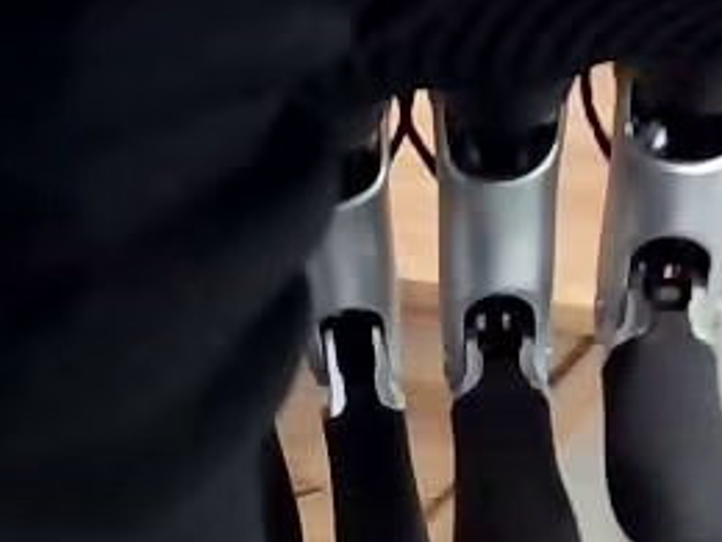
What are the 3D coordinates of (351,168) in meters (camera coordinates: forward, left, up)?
(0.132, 0.002, 0.014)

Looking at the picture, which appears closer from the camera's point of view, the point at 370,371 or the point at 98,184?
the point at 98,184

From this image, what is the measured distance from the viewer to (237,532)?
86 millimetres

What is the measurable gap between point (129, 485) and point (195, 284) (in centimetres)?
2.0

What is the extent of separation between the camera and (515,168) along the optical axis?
0.435 feet

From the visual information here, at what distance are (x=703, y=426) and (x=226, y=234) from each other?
8.5 centimetres

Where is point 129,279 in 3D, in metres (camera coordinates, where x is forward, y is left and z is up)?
(0.065, 0.017, -0.001)

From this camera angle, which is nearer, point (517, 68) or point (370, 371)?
point (517, 68)

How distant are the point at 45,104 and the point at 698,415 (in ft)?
0.331

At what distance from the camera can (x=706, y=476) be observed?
12.2 cm

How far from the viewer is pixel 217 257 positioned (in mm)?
69

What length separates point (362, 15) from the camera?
7.3 centimetres

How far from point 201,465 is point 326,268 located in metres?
0.066

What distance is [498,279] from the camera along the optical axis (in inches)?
5.57

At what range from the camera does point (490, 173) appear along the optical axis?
133 mm

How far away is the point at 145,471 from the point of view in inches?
2.89

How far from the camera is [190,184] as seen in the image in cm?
6.5

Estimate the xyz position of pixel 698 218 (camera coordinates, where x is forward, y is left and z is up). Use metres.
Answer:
(0.129, -0.047, 0.007)

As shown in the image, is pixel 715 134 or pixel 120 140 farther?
pixel 715 134

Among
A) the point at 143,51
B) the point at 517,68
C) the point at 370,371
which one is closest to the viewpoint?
the point at 143,51

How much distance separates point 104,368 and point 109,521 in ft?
0.058

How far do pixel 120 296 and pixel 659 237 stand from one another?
0.298 feet

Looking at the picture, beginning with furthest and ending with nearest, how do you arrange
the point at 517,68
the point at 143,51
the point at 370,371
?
the point at 370,371, the point at 517,68, the point at 143,51
